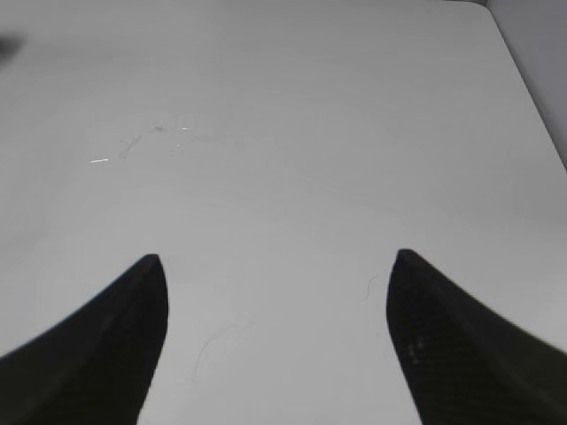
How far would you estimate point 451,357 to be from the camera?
85 mm

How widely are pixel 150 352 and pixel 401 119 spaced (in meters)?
0.404

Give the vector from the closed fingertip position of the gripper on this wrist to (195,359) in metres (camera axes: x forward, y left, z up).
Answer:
(0.186, 0.062, -0.089)

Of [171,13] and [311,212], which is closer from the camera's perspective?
[311,212]

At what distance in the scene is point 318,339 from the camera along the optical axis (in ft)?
1.043

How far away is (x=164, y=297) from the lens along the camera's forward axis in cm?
11.8

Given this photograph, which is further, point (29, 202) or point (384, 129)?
point (384, 129)

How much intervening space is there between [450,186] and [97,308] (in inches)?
14.71

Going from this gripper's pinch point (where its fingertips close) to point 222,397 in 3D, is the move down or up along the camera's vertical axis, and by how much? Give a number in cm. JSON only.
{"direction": "down", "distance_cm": 10.9}

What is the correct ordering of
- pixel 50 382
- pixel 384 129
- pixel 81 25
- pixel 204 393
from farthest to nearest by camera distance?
pixel 81 25 > pixel 384 129 > pixel 204 393 > pixel 50 382

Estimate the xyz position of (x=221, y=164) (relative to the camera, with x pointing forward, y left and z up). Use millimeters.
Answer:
(415, 61, 31)

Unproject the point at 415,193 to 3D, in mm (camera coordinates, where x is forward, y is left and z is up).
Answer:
(401, -120, 3)

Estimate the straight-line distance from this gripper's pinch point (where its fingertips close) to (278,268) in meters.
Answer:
0.233

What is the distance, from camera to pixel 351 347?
1.034 ft

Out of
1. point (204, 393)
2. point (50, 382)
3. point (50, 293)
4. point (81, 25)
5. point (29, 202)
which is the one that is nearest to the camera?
point (50, 382)

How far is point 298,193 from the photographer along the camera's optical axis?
1.303 feet

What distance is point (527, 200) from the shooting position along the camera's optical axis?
0.400 meters

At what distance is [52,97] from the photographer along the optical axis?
1.517ft

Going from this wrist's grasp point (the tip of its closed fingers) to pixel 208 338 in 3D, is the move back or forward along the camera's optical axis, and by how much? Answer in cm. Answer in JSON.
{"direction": "forward", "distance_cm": 19.5}

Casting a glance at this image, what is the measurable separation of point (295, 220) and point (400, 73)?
0.241m

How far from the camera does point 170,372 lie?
0.301 meters

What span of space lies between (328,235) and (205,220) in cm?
10.6

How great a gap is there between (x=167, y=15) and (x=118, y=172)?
264mm

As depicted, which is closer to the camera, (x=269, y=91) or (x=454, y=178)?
(x=454, y=178)

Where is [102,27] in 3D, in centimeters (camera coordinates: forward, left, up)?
(54.1, 22.6, 20.8)

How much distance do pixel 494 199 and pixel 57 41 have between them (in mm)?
514

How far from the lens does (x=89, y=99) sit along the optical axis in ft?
1.520
